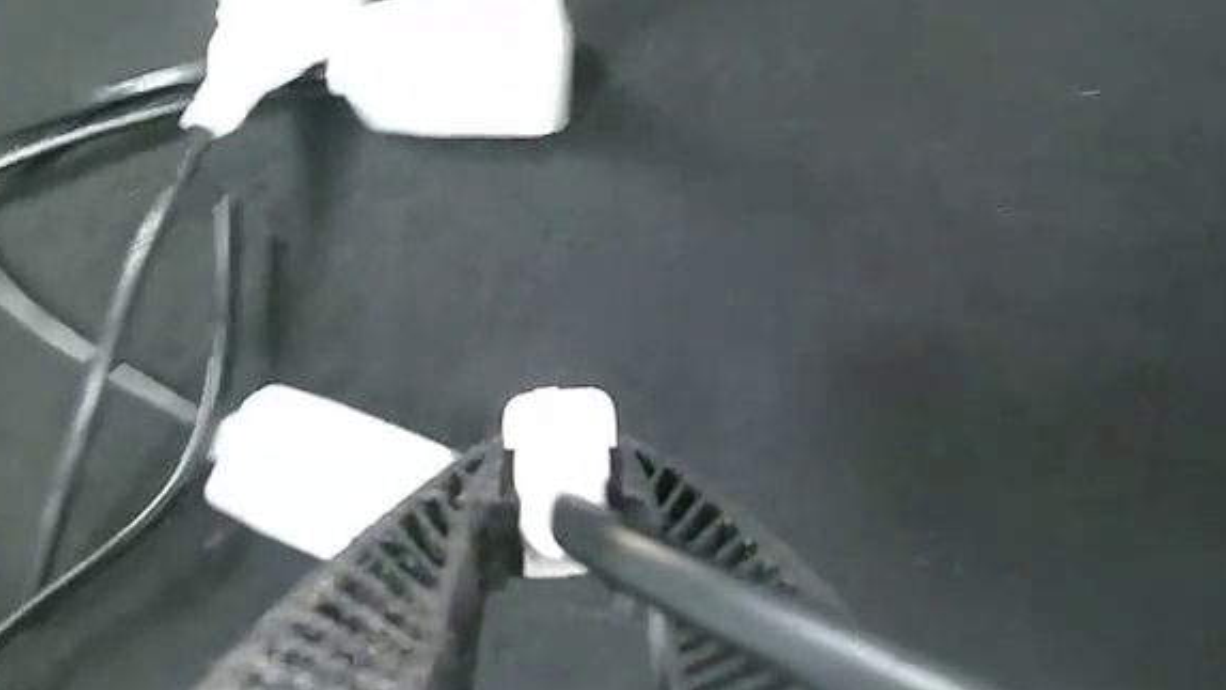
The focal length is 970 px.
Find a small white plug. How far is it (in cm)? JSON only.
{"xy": [560, 426], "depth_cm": 13.0}
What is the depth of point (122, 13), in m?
0.26
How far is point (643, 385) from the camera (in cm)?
22.2
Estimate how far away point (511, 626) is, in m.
0.21
